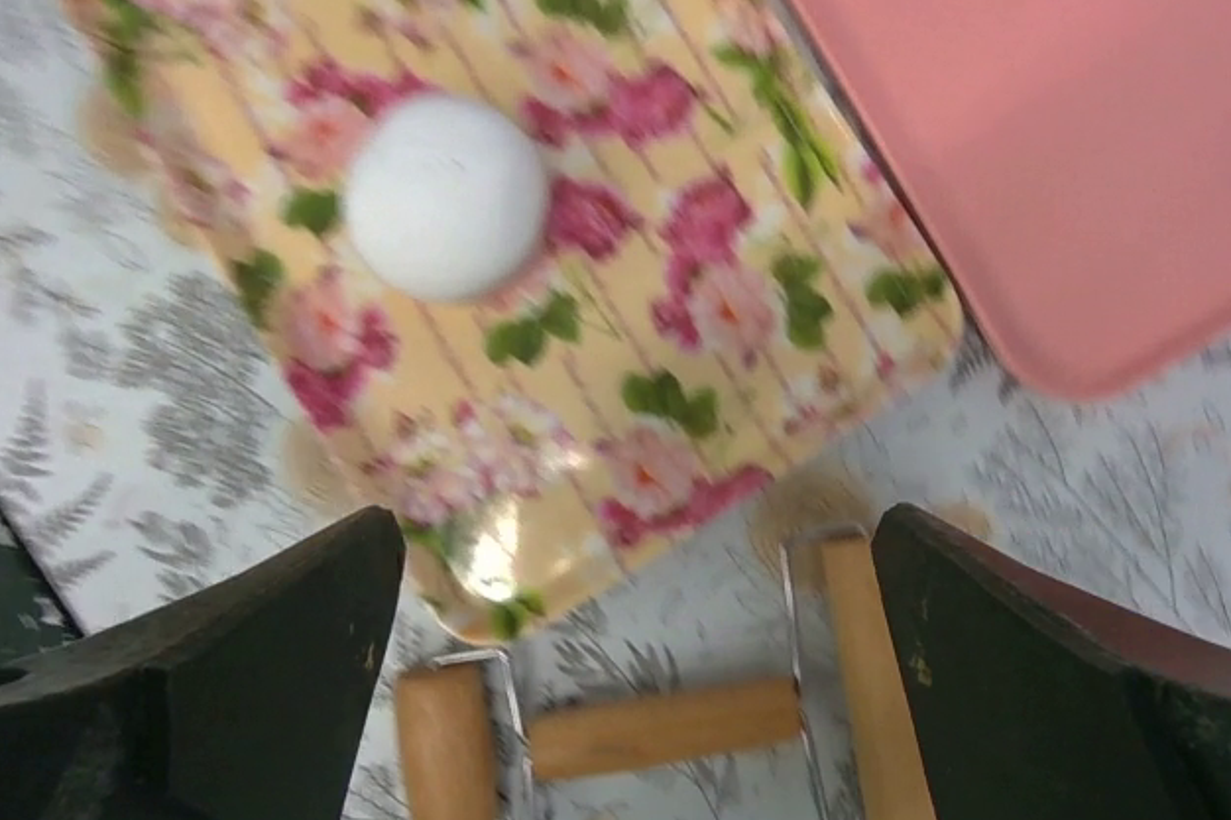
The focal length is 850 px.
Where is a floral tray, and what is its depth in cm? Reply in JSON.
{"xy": [561, 417], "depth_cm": 30.5}
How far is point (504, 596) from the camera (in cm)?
30.0
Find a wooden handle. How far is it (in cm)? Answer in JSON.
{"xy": [647, 732], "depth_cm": 27.9}
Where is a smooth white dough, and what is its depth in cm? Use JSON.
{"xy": [445, 183], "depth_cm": 27.2}
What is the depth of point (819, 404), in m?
0.31
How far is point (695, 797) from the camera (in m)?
0.30
